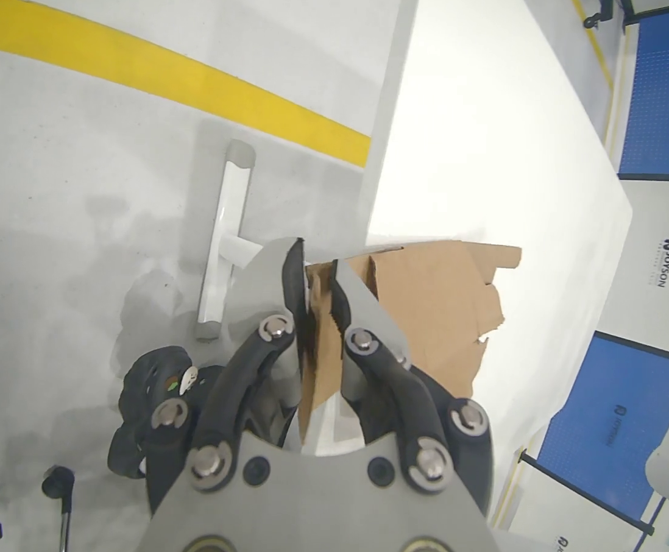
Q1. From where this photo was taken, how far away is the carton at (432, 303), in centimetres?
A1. 20.6 cm from the camera.

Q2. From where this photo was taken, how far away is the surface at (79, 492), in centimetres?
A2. 63.3 cm from the camera.

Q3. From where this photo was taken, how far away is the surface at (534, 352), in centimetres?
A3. 48.6 cm from the camera.

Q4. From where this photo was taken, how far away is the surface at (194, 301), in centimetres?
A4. 70.8 cm from the camera.

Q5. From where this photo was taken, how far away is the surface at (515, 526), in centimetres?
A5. 295.2 cm from the camera.

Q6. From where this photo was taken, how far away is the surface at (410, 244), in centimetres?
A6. 20.3 cm from the camera.

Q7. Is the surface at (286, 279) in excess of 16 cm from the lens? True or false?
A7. false

